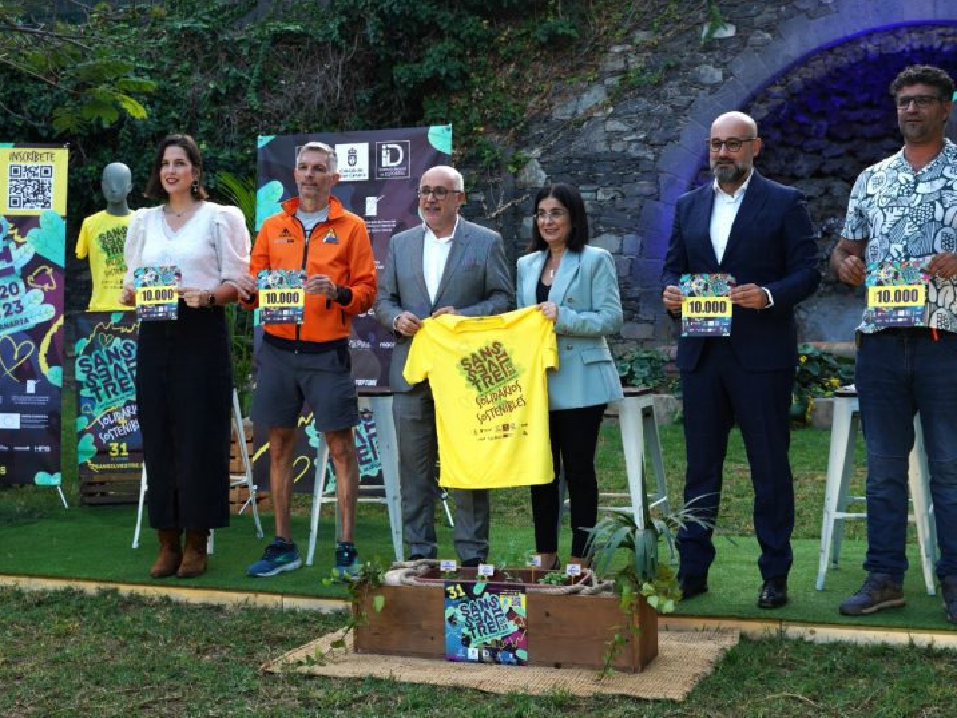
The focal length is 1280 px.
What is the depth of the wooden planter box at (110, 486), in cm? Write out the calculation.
Endpoints: (78, 486), (140, 483)
Actual size ≈ 37.2 cm
Size in pixels = sqrt((140 - 78)^2 + (486 - 483)^2) = 62 px
Distance from the camera = focal length * actual size / size in pixels = 1280 * 37.2 / 62 = 768.0 cm
